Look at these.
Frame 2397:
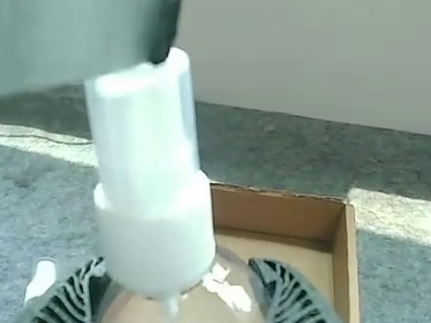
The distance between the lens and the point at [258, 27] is 445 millimetres.
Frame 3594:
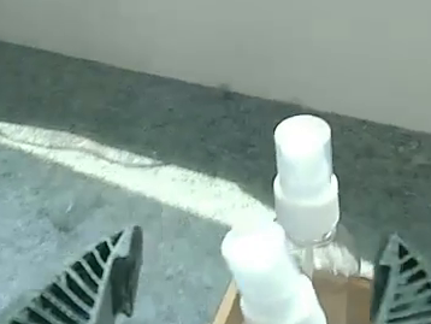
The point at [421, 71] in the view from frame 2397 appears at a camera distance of 422 millimetres.
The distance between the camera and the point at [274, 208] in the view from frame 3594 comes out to 347 millimetres.
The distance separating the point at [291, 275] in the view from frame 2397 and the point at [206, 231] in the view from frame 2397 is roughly 24 millimetres.
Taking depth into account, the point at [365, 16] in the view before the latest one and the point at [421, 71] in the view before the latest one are 72 millimetres apart.
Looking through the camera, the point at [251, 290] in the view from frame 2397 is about 104 millimetres away.
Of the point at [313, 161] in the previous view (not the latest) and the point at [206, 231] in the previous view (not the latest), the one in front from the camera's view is the point at [206, 231] in the previous view (not the latest).
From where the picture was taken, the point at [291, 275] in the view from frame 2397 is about 106 millimetres away.
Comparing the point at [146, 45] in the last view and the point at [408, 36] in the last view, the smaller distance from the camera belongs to the point at [408, 36] in the last view.
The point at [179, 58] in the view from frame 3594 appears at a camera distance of 449 millimetres.
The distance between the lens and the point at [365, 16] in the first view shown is 410 millimetres.
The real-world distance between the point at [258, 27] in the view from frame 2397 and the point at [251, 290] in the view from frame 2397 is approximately 377 millimetres.
